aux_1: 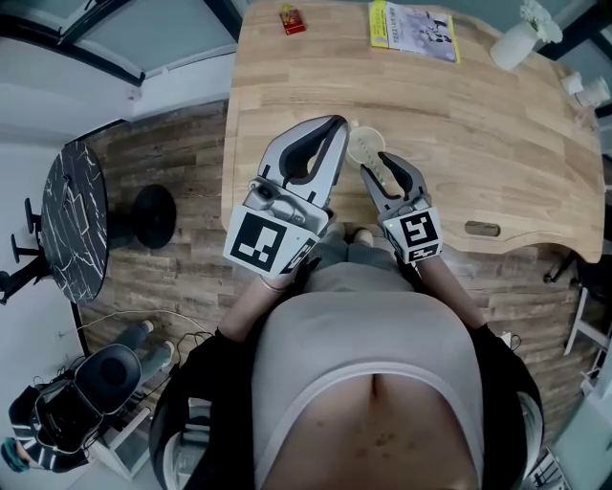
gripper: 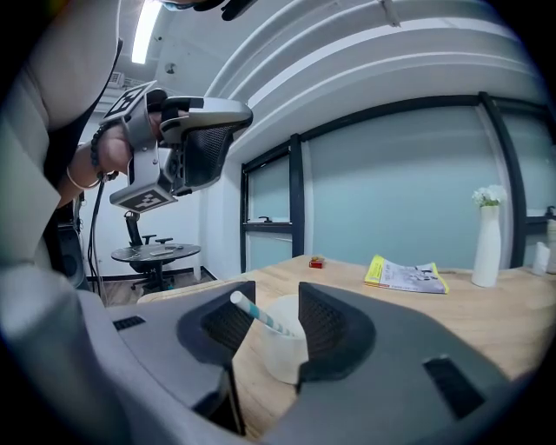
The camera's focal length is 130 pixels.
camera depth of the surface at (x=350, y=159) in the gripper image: 0.85 meters.
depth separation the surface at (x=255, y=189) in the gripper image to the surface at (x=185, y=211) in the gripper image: 0.42 meters.
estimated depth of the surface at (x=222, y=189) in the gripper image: 1.53 meters.
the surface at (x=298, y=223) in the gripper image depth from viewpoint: 1.06 meters.
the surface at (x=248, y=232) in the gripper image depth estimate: 1.68 meters.
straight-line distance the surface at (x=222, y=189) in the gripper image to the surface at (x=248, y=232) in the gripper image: 0.64 meters.
